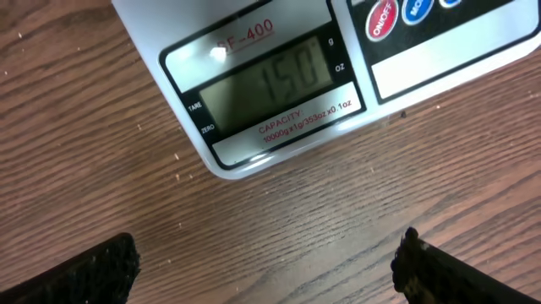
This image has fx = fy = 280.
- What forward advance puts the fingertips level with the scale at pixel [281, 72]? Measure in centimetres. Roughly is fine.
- The scale at pixel [281, 72] lies ahead of the gripper tips, along the gripper axis, by 4 cm.
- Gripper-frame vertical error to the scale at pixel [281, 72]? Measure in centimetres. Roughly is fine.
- For the arm to point straight at the scale at pixel [281, 72], its up/down shift in the gripper frame is 5 cm up.
